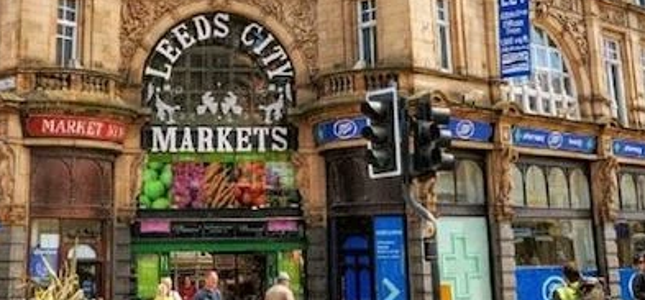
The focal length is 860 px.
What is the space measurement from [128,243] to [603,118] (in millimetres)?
14616

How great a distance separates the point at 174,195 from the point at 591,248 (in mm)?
12484

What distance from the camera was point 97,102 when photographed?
20423 mm

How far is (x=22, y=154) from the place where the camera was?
65.3ft

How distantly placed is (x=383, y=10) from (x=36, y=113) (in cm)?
897

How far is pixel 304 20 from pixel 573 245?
10.3m

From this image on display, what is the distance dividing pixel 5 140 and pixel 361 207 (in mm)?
8662

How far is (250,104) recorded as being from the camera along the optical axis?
22561 millimetres

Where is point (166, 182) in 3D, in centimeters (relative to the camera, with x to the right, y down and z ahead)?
(-398, 83, 2178)

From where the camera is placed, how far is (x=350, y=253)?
21.6m

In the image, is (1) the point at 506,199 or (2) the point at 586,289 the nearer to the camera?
(2) the point at 586,289

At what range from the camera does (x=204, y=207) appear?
21712 mm

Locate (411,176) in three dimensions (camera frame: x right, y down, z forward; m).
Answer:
(1.22, 0.35, 12.03)

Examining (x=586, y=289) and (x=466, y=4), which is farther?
(x=466, y=4)

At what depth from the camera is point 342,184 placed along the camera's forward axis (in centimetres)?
2176

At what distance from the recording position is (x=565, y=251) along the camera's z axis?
994 inches

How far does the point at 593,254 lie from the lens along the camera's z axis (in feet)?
84.8

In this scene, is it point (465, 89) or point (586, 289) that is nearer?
point (586, 289)

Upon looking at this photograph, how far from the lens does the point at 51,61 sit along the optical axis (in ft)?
68.0

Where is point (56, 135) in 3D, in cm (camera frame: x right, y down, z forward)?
(-629, -35, 2000)

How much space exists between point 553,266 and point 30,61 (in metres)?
15.2
